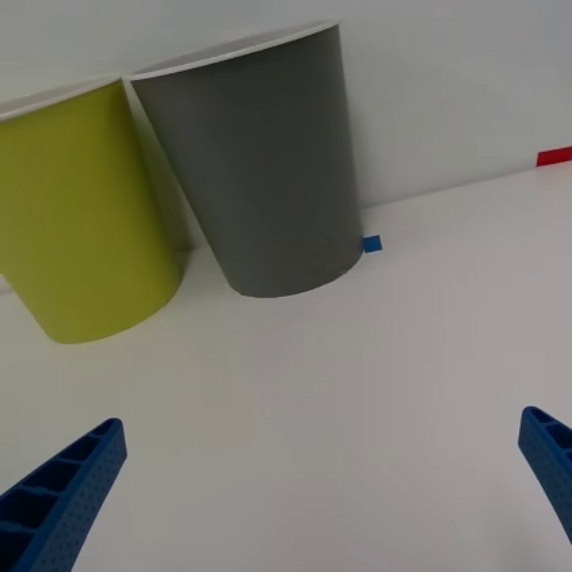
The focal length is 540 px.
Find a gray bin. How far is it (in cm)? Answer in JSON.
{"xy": [264, 152], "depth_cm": 44.6}
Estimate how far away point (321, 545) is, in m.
0.29
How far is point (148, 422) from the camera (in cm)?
41.1
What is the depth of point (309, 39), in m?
0.42
